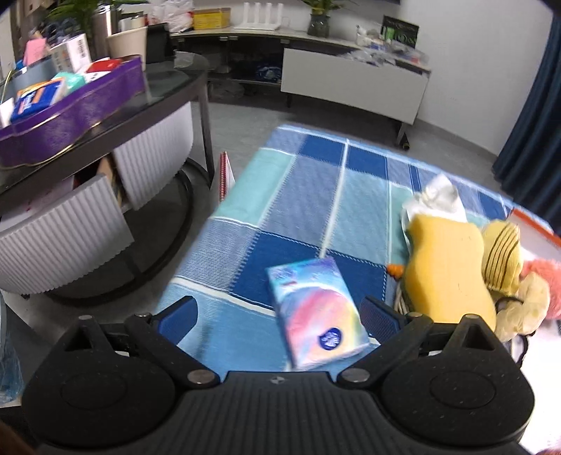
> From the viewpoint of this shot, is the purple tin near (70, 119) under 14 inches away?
Yes
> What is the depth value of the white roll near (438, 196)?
It's about 9.2 inches away.
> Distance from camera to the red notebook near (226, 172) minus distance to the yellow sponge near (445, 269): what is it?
It's 17.7 inches deeper.
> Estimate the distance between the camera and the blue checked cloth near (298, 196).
The camera is 10.8 inches from the blue checked cloth near (298, 196).
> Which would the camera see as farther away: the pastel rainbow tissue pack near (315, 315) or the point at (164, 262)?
The more distant is the point at (164, 262).
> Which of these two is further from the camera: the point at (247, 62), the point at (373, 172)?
The point at (247, 62), it's more distant.
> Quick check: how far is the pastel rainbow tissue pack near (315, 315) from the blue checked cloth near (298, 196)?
Looks like 5.7 inches.
